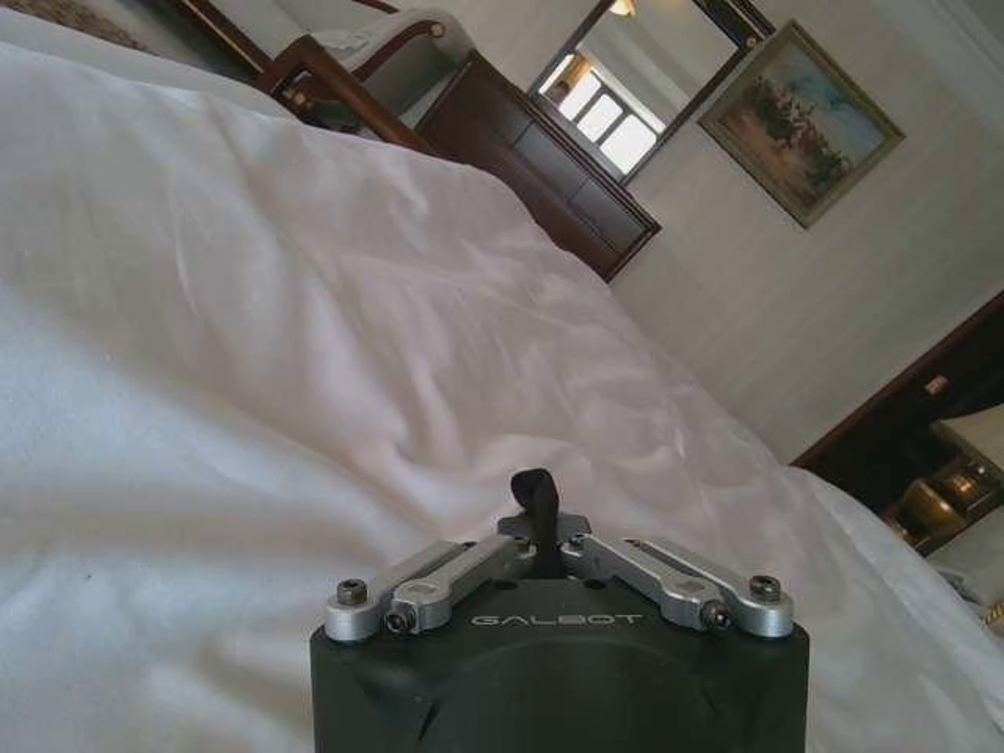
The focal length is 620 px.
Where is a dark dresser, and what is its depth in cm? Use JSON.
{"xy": [482, 124], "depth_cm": 282.4}
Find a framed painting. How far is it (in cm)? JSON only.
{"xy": [793, 118], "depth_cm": 307.8}
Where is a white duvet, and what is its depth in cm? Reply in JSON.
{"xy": [291, 344], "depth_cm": 23.2}
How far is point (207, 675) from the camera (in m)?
0.144
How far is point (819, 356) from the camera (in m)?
3.415
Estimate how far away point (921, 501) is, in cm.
225.4
